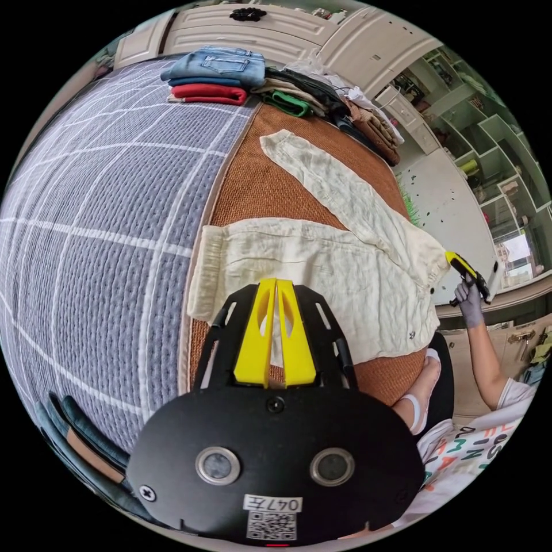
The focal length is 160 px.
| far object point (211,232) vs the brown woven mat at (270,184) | the brown woven mat at (270,184) |
